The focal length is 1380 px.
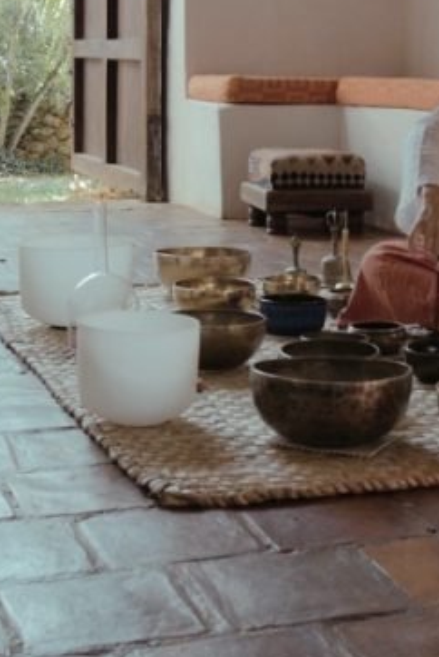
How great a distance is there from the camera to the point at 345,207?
4.92 m

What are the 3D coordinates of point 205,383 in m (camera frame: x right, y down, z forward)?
(-0.02, 0.10, 2.43)

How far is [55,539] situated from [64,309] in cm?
117

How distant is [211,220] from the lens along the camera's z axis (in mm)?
5178

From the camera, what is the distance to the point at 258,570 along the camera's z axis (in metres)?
1.60

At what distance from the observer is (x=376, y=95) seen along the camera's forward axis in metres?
5.07

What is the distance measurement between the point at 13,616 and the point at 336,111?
4176 millimetres

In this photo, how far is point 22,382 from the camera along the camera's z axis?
249cm

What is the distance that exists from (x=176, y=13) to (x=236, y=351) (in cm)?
335

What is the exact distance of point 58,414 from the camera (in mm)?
2268

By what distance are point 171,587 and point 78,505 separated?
0.31 meters

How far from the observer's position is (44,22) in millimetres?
9484

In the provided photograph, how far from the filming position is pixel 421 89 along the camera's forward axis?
4.67 meters

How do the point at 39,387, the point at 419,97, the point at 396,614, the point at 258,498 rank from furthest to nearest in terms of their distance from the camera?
the point at 419,97
the point at 39,387
the point at 258,498
the point at 396,614

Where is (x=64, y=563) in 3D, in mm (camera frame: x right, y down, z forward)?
(-179, 271, 1619)

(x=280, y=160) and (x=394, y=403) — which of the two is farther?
(x=280, y=160)

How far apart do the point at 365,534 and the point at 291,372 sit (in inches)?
18.4

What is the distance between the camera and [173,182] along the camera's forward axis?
580cm

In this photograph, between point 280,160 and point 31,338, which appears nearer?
point 31,338

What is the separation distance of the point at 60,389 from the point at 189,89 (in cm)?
333

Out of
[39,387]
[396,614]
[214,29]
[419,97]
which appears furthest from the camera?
[214,29]

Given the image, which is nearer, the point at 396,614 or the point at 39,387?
the point at 396,614

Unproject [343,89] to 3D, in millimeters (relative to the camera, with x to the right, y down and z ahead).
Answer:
(484, -929, 5344)
